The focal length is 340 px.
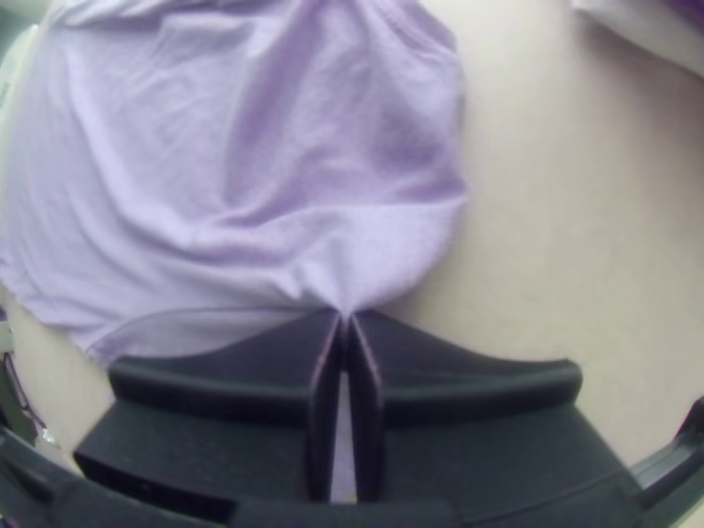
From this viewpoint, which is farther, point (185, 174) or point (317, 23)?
point (185, 174)

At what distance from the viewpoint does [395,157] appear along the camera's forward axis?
0.12 meters

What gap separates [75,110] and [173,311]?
0.717 ft

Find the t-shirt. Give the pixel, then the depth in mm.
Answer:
(270,147), 138 mm

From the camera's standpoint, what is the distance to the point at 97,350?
7.49 inches

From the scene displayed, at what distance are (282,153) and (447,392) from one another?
0.12 meters

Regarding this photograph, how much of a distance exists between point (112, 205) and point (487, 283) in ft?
0.70

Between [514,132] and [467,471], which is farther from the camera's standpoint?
[514,132]

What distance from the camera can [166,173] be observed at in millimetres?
160

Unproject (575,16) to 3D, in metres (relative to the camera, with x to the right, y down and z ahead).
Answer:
(0.108, -0.113, 0.099)

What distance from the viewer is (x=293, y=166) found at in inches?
5.26

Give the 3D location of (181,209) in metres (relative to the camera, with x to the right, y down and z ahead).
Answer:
(-0.088, -0.026, 0.155)

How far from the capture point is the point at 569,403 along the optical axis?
0.04m

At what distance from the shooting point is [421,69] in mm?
114

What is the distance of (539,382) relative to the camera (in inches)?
1.53

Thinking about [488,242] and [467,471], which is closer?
[467,471]

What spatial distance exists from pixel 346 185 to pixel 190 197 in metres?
0.08

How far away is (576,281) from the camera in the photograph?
11.2 centimetres
